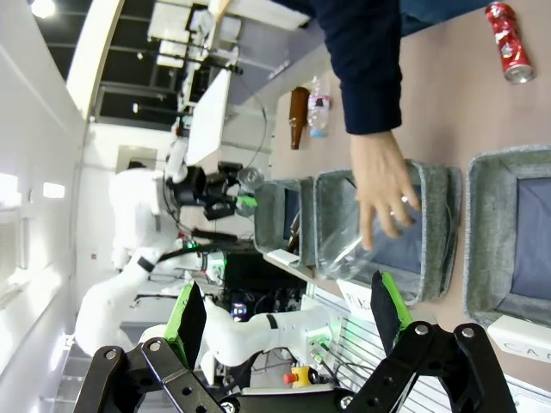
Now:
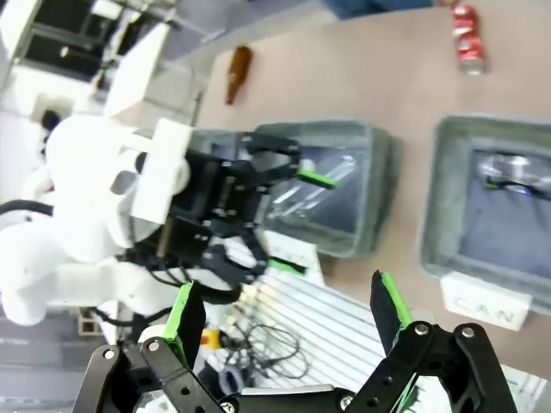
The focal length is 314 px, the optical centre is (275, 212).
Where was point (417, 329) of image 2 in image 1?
on the gripper
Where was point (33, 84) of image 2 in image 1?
[112, 139]
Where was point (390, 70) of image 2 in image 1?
[439, 95]
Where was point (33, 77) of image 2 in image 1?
[111, 132]
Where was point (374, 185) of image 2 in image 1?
[433, 228]
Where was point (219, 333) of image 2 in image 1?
[309, 370]
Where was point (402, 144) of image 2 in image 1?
[461, 176]
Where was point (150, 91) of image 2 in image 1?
[225, 136]
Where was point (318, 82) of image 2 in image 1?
hidden
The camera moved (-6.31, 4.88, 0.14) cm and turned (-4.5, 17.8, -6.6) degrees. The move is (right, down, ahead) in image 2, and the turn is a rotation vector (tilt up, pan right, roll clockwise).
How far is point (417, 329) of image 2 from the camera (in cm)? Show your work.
In image 1: it moves with the camera, so can't triangulate
Depth by eye ~ 10.4 cm
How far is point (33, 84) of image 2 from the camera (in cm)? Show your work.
In image 1: (112, 139)
Lens distortion: too large to triangulate
Depth by eye ~ 366.1 cm
